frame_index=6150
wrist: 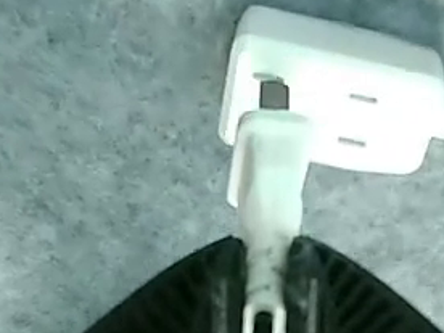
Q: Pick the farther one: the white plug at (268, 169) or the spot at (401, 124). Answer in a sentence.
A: Of the pair the white plug at (268, 169) and the spot at (401, 124), the one farther out is the spot at (401, 124).
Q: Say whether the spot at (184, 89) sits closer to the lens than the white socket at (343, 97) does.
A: Nope.
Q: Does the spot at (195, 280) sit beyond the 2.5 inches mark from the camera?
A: Yep.
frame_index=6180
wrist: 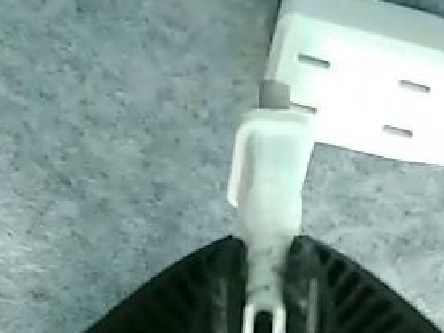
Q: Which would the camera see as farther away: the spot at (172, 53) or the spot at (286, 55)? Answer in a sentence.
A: Comparing the spot at (172, 53) with the spot at (286, 55), the object at greater depth is the spot at (172, 53).
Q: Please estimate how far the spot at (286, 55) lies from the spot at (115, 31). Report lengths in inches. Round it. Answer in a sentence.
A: In the real scene, the spot at (286, 55) and the spot at (115, 31) are separated by 2 inches, point to point.
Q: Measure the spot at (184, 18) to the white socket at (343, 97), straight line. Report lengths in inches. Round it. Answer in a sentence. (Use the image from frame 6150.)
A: The Euclidean distance from the spot at (184, 18) to the white socket at (343, 97) measures 2 inches.
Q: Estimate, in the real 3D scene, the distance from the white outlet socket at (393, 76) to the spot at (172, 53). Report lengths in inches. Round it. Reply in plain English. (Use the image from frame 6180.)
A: Straight-line distance, the white outlet socket at (393, 76) to the spot at (172, 53): 2 inches.
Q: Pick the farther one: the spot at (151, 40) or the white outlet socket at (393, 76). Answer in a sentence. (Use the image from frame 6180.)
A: Of the spot at (151, 40) and the white outlet socket at (393, 76), the one with the larger depth is the spot at (151, 40).
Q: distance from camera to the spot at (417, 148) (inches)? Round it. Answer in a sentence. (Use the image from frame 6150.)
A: The picture puts the spot at (417, 148) at a depth of 6 inches.
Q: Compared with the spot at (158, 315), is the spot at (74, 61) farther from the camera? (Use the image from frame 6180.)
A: Yep.
